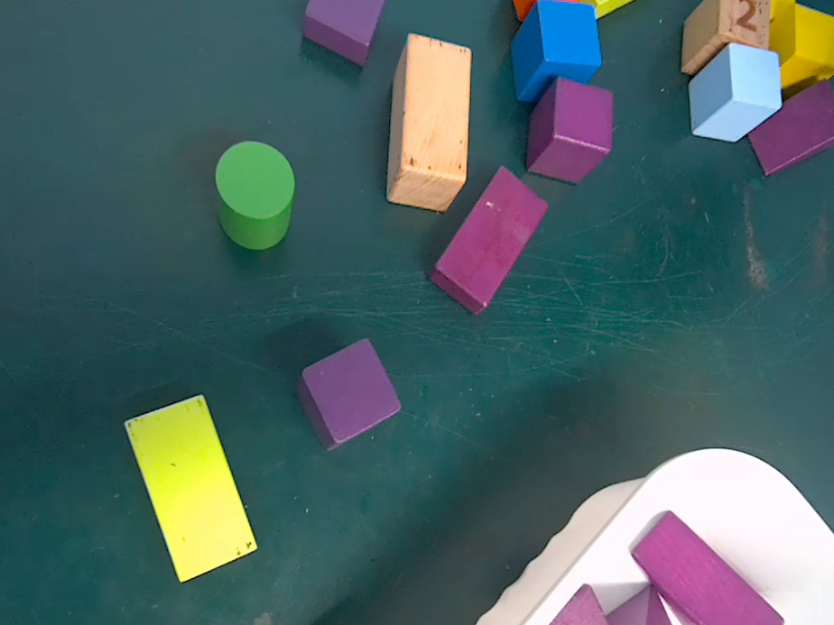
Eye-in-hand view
[request] What's the grasp width for the wooden cube at pixel (429, 96) in centimetres? Answer in a sentence.
[reply] A gripper closing on the wooden cube at pixel (429, 96) needs an opening of about 3.3 centimeters.
[request] Measure the straight-line distance from the wooden cube at pixel (429, 96) to the pale blue cube at pixel (736, 88). Measure in centimetres. Answer in a sentence.
[reply] The segment joining the wooden cube at pixel (429, 96) and the pale blue cube at pixel (736, 88) has a length of 15.9 centimeters.
[request] Would you say the wooden cube at pixel (429, 96) or the pale blue cube at pixel (736, 88) is farther from the camera? Answer in a sentence.
[reply] Seen from the camera, of the wooden cube at pixel (429, 96) and the pale blue cube at pixel (736, 88) the further one is the pale blue cube.
